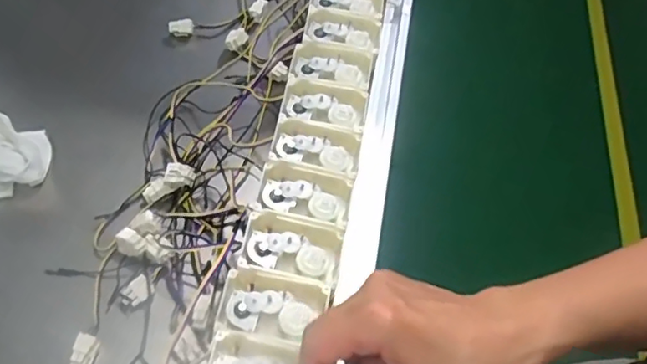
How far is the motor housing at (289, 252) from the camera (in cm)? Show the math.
Edge pixels: (245, 235), (339, 256)
True size ≈ 7.8 cm
Apparent size = √((339 − 245)² + (256 − 235)²) = 96 px
Focal length ≈ 570 px
Depth = focal length × true size / apparent size = 570 × 7.8 / 96 = 46.3 cm
